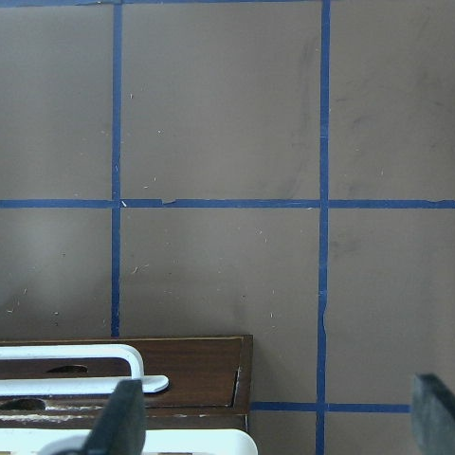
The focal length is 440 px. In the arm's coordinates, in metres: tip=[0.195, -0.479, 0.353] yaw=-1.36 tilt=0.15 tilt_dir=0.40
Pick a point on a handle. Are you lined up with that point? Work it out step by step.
Handle: pixel (57, 386)
Spot straight below the gripper: (264, 291)
Gap right in the image ~ -0.185 m
Gap up in the image ~ -0.067 m
Image right, in the arm's axes = (cos(yaw), sin(yaw)) = (cos(-1.36), sin(-1.36)) = (0.209, -0.978)
Image up, in the arm's axes = (-sin(yaw), cos(yaw)) = (0.978, 0.209)
Move = gap right * image right + gap up * image up = -0.185 * (0.209, -0.978) + (-0.067) * (0.978, 0.209) = (-0.104, 0.167) m
New position = tip + move = (0.195, -0.479) + (-0.104, 0.167) = (0.091, -0.312) m
Length of the move = sqrt((-0.104)**2 + 0.167**2) = 0.197 m
Lined up (within 0.02 m)? 0.197 >= 0.02, so no
